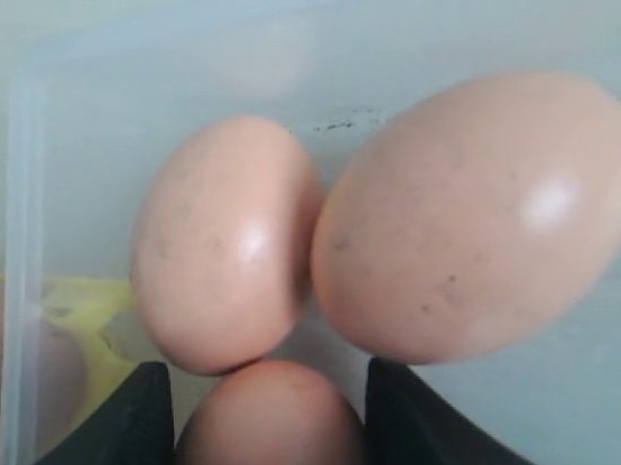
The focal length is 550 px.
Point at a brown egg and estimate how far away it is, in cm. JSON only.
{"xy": [470, 223], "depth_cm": 7.4}
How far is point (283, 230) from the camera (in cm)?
9.8
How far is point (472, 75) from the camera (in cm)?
12.7
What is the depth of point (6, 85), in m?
0.213
